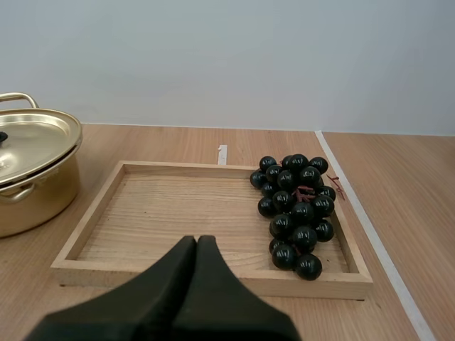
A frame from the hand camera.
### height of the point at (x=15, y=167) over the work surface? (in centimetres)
7.0 centimeters

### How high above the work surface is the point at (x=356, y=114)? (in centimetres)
3.4 centimeters

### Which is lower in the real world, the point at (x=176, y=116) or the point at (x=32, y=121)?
the point at (x=176, y=116)

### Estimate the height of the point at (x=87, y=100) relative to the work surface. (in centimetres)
4.3 centimeters

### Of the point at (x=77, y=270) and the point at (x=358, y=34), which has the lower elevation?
the point at (x=77, y=270)

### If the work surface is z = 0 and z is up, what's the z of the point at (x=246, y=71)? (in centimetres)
9.7 centimeters

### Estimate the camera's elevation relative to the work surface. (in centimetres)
22.0 centimeters

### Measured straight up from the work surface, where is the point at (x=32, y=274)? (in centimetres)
0.0 centimeters

